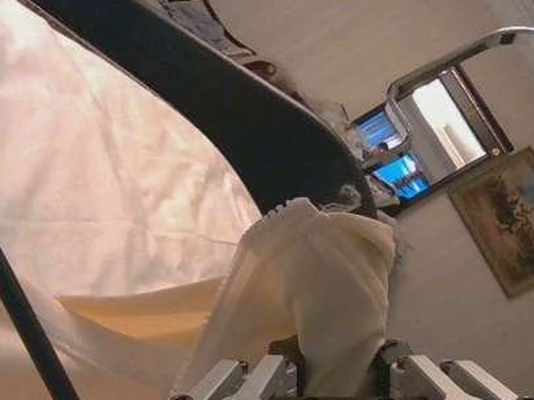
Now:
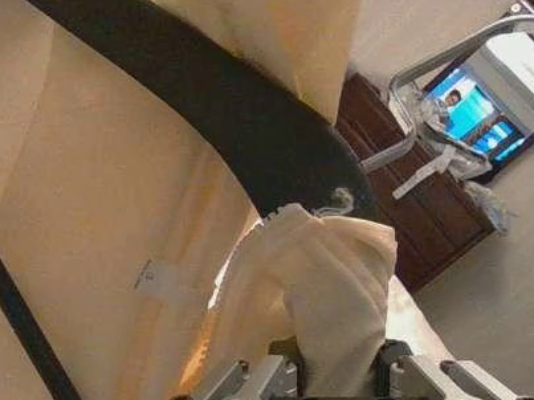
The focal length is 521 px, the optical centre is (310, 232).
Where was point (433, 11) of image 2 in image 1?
[374, 56]
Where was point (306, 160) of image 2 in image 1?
moved
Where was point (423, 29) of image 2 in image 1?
[362, 70]
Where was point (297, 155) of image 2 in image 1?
moved
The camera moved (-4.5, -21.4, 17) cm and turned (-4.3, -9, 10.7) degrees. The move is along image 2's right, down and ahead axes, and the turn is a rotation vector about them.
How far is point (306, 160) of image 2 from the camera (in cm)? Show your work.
Match in image 1: it moved, so can't triangulate
Depth by eye ≈ 17.2 cm
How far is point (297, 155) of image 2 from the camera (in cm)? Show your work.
Match in image 1: it moved, so can't triangulate
Depth by eye ≈ 17.2 cm
